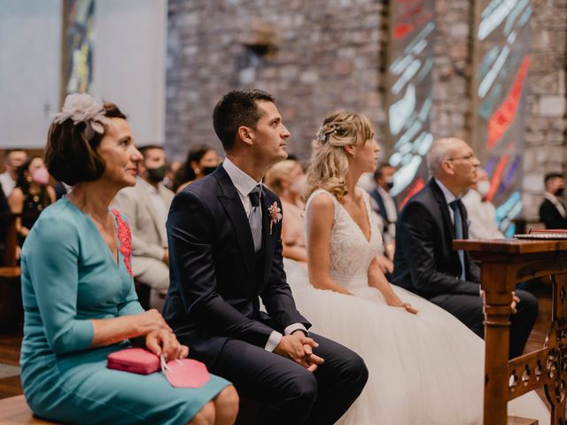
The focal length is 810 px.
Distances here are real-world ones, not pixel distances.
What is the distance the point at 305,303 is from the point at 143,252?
7.10 feet

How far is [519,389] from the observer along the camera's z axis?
3031mm

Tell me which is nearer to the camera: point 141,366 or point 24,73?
point 141,366

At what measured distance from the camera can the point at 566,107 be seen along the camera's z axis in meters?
9.78

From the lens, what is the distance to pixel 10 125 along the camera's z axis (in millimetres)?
13633

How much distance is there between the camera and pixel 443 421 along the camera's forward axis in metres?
3.38

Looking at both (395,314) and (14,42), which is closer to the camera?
(395,314)

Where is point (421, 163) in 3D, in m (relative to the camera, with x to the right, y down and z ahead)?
(1.83, -0.65, 10.80)

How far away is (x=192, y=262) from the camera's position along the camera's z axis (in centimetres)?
277

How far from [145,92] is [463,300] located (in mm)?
9328

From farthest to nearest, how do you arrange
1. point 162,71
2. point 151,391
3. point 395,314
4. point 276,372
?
point 162,71 → point 395,314 → point 276,372 → point 151,391

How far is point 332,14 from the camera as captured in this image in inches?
440

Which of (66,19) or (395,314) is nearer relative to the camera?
(395,314)

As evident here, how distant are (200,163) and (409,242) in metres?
2.56

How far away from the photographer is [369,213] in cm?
405

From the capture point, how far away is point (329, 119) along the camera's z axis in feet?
12.9

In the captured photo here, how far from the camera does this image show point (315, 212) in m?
3.74

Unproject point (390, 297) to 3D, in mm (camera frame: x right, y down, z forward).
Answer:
(515, 412, 3920)

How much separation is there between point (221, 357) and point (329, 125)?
5.09 feet

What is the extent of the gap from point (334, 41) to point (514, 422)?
27.8 ft

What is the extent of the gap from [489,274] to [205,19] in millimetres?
10227

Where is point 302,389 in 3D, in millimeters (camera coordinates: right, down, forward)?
(61, 570, 2623)

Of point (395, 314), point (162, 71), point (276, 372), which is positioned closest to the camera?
point (276, 372)
